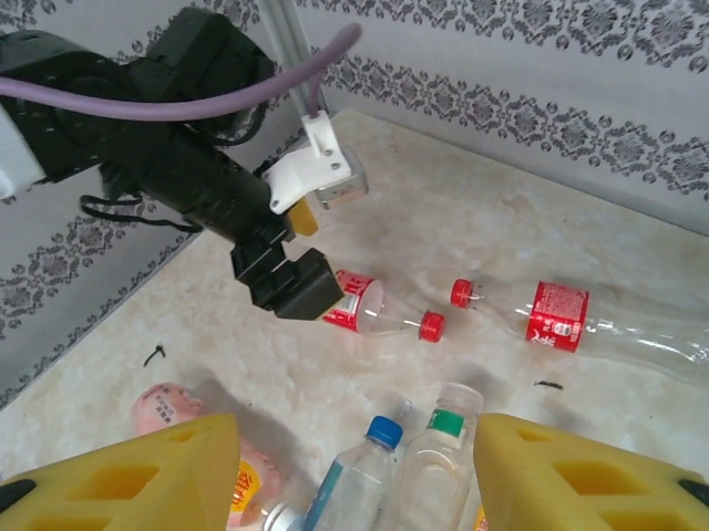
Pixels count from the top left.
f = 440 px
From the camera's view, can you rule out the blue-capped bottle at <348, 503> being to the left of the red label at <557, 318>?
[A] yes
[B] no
B
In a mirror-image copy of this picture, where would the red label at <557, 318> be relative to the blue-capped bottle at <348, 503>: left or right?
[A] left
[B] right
A
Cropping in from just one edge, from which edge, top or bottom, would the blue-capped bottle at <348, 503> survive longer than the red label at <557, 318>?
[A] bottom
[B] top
B
